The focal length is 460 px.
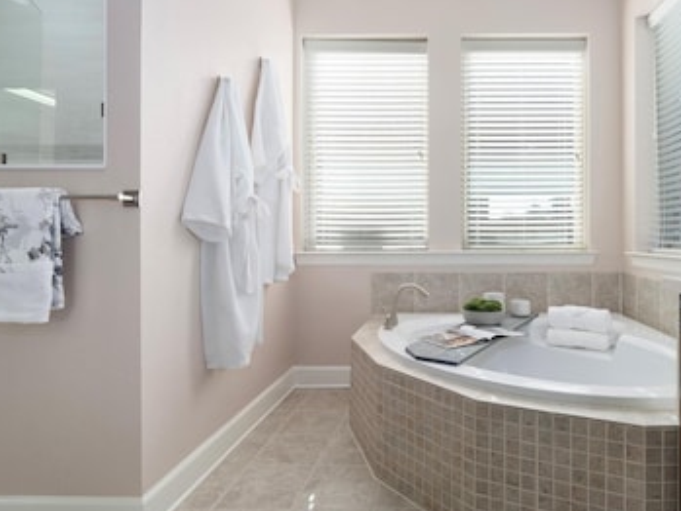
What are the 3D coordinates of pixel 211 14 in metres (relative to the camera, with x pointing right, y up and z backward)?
(-0.50, 1.02, -2.06)

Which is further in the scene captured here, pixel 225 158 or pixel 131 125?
pixel 225 158

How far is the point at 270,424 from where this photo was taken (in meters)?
2.48

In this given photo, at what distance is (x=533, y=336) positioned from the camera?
2.18m

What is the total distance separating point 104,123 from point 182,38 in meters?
0.46

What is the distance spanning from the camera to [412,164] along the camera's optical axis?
9.41 feet

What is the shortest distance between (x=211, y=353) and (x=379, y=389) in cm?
69

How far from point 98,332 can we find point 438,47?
2299 millimetres

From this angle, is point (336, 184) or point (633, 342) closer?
point (633, 342)

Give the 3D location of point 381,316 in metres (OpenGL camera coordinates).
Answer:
(0.28, -0.36, -2.76)

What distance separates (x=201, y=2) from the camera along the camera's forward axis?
6.52 ft

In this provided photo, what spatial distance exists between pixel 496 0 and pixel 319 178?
1574 mm

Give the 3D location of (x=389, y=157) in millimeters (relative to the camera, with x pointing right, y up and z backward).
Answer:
(349, 634, -2909)

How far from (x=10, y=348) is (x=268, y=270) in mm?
996

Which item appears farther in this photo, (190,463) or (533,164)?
(533,164)

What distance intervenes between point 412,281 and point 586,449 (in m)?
1.67

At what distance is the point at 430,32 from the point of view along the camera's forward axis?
2742 mm

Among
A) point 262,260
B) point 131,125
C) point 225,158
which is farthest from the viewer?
point 262,260

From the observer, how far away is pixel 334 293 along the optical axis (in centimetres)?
297

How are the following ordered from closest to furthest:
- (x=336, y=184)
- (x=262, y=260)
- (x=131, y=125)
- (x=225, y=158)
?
(x=131, y=125), (x=225, y=158), (x=262, y=260), (x=336, y=184)

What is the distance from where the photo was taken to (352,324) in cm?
294

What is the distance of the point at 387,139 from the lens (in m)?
2.91

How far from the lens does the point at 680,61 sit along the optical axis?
1.94 metres
